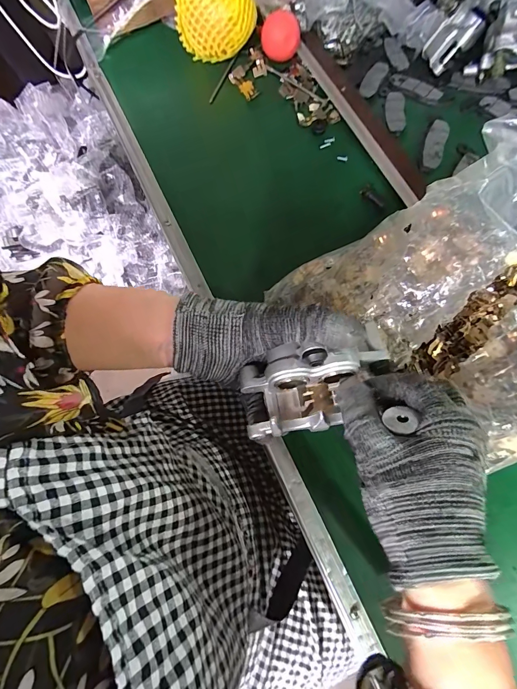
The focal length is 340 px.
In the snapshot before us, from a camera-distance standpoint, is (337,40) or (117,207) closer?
(337,40)

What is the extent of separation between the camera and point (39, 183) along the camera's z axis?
25.49 inches

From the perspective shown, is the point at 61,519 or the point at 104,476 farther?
the point at 104,476

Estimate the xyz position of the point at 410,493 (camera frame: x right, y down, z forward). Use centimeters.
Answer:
(7.9, 7.8, 17.7)

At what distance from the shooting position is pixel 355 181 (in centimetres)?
41.9

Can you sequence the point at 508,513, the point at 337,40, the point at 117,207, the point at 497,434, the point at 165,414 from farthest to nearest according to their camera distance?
the point at 117,207
the point at 337,40
the point at 165,414
the point at 508,513
the point at 497,434

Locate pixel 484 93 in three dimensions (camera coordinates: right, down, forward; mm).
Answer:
(297, -330, 449)

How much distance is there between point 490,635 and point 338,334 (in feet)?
0.513

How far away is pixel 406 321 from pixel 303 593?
0.351m

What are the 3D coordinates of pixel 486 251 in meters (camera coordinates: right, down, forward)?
(0.172, -0.070, 0.257)

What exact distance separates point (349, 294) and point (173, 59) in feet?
1.463

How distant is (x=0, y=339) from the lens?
8.25 inches

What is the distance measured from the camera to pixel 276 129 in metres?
0.462

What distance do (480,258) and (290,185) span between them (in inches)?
10.74

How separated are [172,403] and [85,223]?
0.409 m

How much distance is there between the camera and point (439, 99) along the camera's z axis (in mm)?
449

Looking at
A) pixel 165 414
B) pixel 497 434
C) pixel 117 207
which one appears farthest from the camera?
pixel 117 207

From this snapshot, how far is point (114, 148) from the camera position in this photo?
2.338 ft

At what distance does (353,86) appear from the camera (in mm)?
460

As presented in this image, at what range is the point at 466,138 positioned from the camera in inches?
16.48

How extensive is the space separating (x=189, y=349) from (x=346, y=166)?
336 millimetres

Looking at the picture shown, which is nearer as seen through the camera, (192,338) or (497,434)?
(192,338)

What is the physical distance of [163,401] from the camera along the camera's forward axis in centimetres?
45.0
